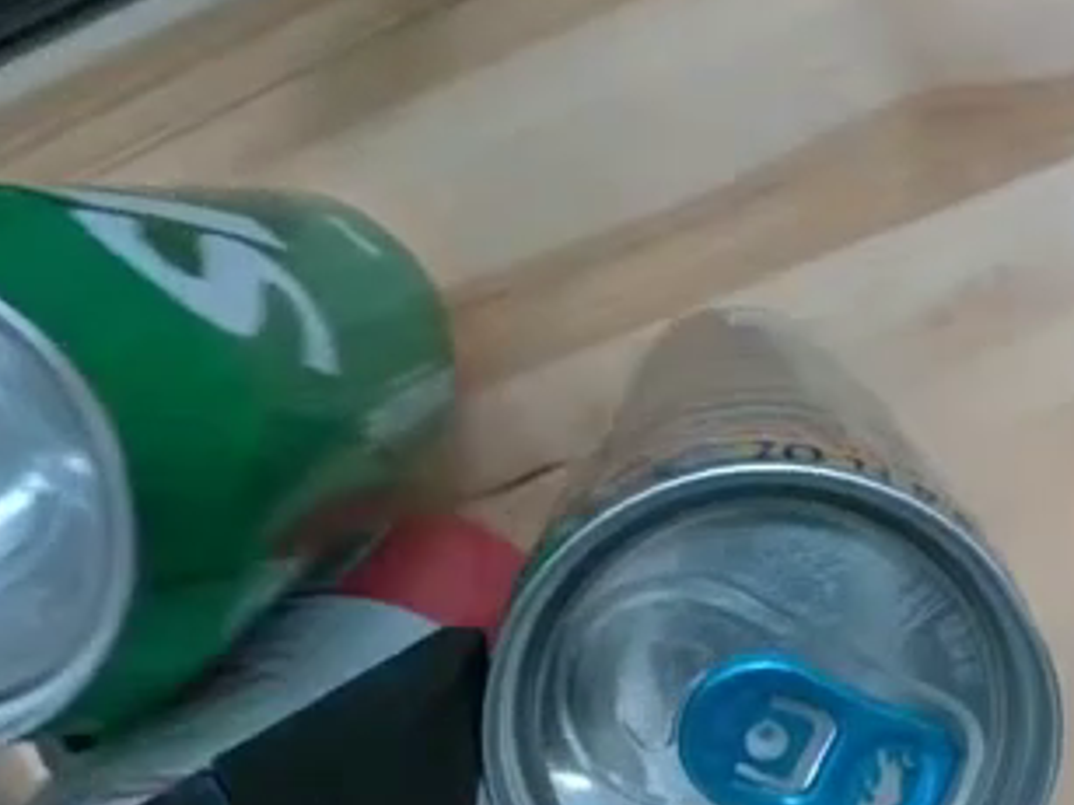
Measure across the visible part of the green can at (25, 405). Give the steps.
Real size ≈ 6.0 cm
Opposite edges: (8, 186), (51, 737)
Size in pixels = √((51 - 8)² + (737 - 186)²) = 553 px
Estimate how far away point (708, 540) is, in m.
0.102
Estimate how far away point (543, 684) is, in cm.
10.3
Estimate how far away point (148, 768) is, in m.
0.131
